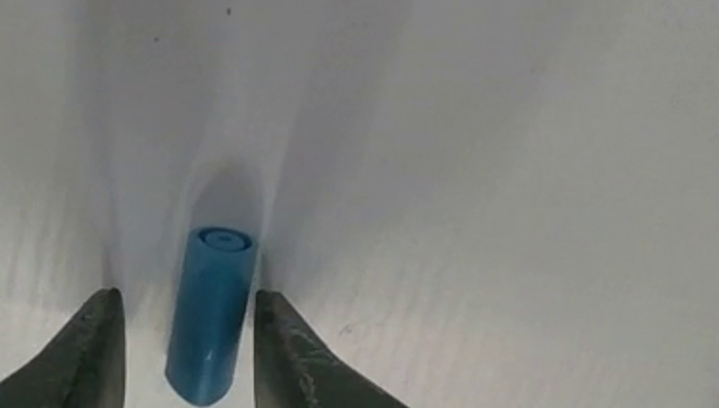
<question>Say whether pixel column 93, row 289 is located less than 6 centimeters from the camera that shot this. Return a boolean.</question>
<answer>false</answer>
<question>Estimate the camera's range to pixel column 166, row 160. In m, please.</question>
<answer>The depth is 0.136 meters.</answer>
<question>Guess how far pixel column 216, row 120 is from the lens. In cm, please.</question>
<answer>Pixel column 216, row 120 sits about 13.5 centimeters away.</answer>
